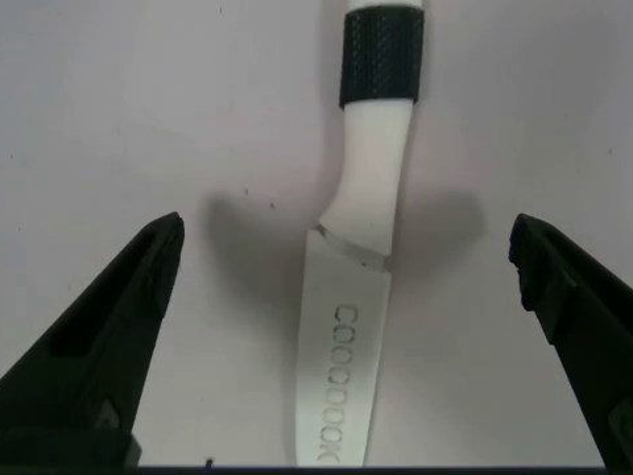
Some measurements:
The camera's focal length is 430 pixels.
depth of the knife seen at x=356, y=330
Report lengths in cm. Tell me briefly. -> The knife seen at x=356, y=330 sits about 14.0 cm away.
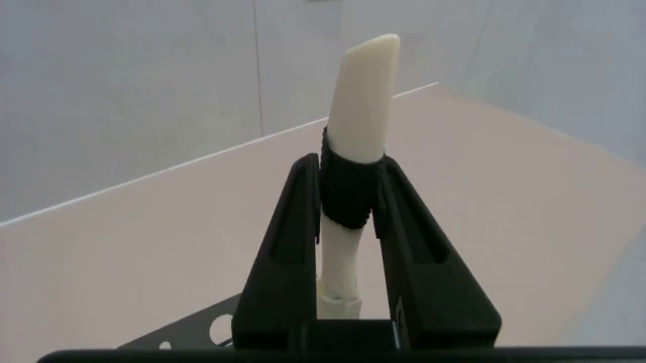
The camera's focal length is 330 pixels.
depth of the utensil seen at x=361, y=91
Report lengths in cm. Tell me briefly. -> The utensil seen at x=361, y=91 sits about 9.5 cm away.
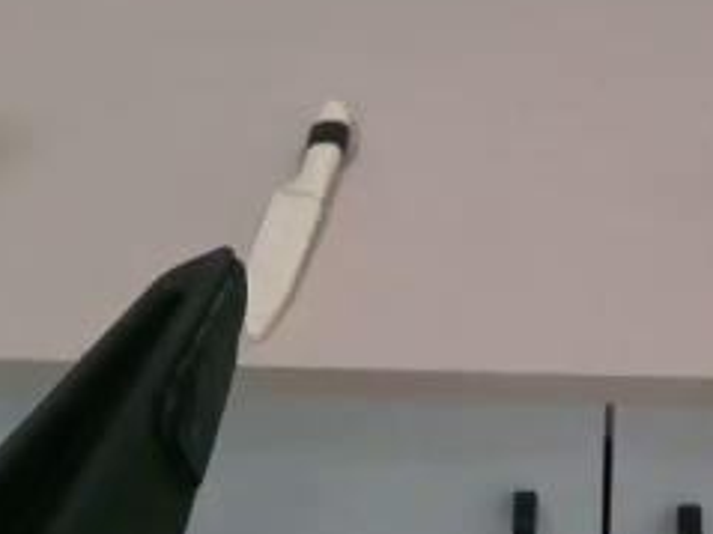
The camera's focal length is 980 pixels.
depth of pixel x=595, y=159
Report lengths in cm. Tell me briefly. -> Pixel x=595, y=159 sits about 53.9 cm away.
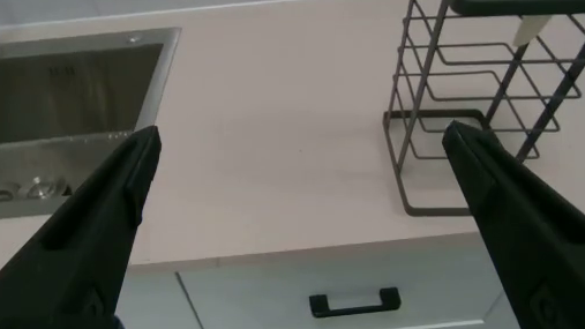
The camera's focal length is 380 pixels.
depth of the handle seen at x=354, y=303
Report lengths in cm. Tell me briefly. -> The handle seen at x=354, y=303 sits about 44.7 cm away.
